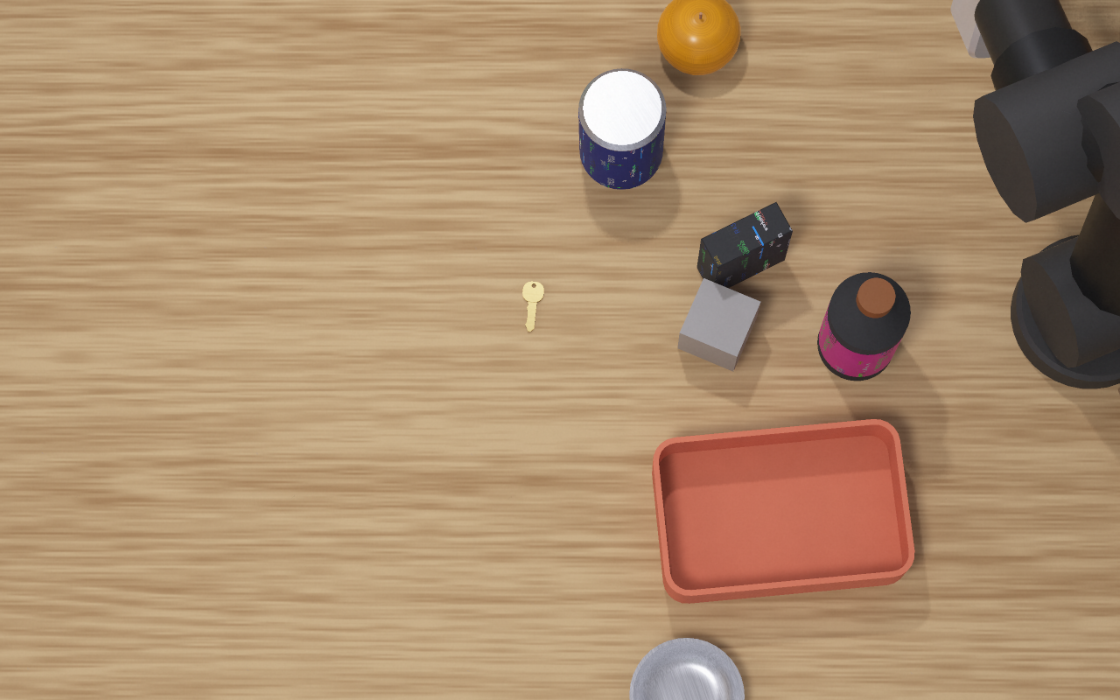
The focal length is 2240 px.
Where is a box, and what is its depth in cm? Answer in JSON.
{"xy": [745, 247], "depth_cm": 187.8}
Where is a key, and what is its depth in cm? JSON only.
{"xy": [532, 300], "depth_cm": 195.7}
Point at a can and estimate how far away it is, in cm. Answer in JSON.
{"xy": [621, 129], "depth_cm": 188.2}
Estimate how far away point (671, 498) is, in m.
1.911
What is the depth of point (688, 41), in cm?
195.1
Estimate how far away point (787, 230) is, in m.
1.881
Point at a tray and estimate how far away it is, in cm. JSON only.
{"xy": [781, 511], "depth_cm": 190.7}
